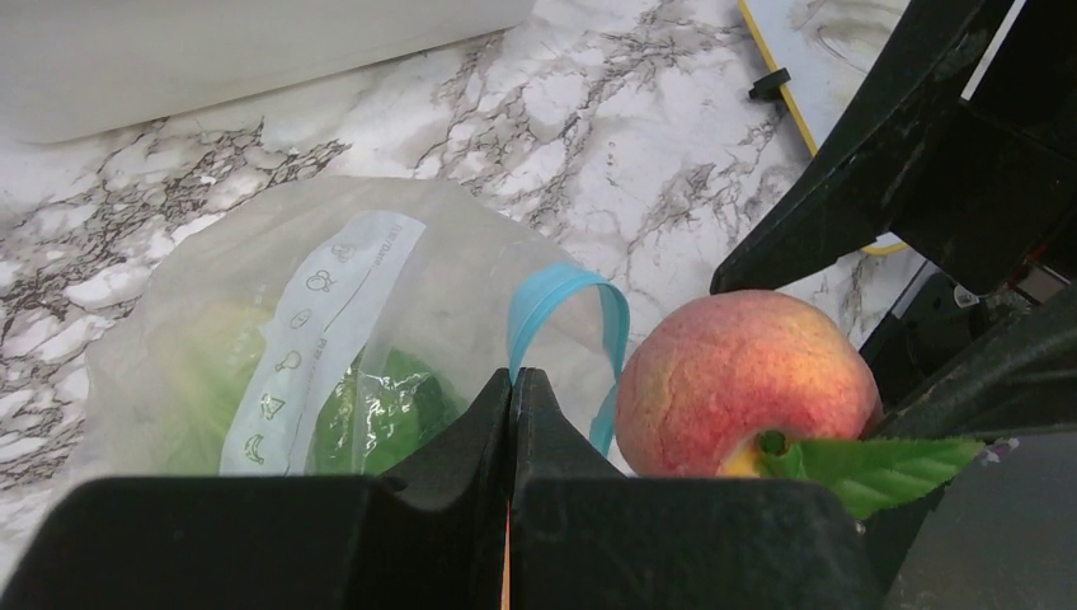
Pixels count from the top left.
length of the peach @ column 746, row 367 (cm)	6.5
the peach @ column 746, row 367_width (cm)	4.1
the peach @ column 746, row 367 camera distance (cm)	13.5
